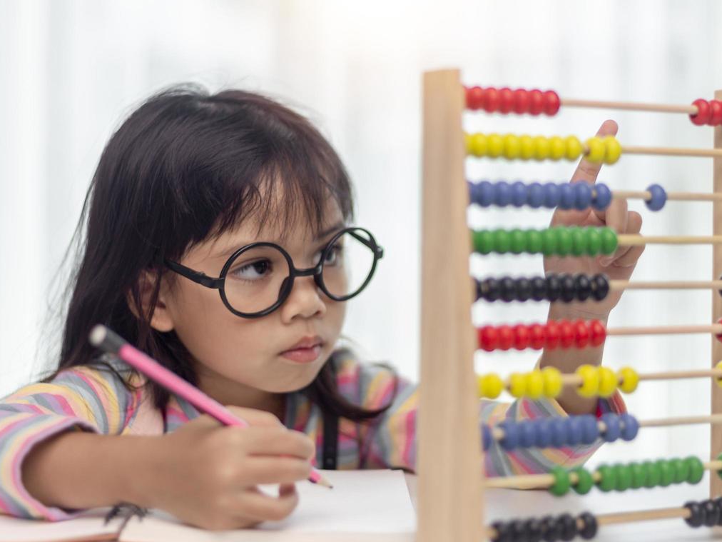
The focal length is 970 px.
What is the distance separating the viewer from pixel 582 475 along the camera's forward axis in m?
0.75

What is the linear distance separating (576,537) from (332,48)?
7.44ft

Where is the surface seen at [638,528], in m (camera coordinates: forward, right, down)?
(0.81, 0.23, 0.21)

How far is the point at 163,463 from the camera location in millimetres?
772

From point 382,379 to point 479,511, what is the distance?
68 cm

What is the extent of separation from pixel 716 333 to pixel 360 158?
6.86 ft

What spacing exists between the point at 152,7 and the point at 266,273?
1915mm

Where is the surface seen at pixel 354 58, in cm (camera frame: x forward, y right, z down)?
(283, -2, -62)

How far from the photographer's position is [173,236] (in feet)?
3.73

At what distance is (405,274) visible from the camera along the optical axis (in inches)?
113

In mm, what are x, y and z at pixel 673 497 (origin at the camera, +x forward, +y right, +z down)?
(903, 292, 211)

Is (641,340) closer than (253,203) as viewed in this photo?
No

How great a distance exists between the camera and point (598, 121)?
9.02 feet

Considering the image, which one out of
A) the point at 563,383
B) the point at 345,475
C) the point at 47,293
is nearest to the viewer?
the point at 563,383

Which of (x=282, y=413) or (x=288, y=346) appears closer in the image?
(x=288, y=346)

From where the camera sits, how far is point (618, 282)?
0.80 metres

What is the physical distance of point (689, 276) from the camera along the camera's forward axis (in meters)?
2.94

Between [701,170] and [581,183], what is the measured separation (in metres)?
2.23

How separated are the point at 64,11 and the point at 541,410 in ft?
7.32

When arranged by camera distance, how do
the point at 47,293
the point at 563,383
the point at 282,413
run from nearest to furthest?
the point at 563,383, the point at 282,413, the point at 47,293

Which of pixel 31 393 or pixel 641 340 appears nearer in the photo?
pixel 31 393

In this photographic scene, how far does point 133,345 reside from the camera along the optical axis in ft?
4.03

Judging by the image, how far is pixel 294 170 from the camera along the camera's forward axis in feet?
3.79
